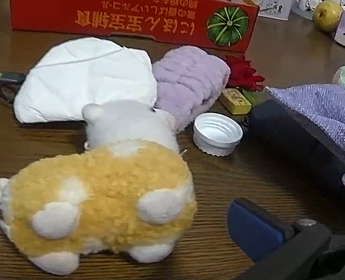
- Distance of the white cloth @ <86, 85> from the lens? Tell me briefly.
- The range from the camera to the white cloth @ <86, 85> is 274 millimetres.
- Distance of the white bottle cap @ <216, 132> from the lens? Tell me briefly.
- The range from the camera to the white bottle cap @ <216, 132> is 290 millimetres.
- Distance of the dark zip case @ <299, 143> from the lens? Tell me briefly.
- The range from the camera to the dark zip case @ <299, 143> is 281 millimetres.
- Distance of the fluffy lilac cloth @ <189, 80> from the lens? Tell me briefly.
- The range from the camera to the fluffy lilac cloth @ <189, 80> is 291 millimetres.
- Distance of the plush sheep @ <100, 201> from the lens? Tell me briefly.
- The range from the camera to the plush sheep @ <100, 201> is 167 millimetres.
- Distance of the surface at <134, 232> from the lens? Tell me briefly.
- The range from the camera to the surface at <134, 232> is 171 millimetres.
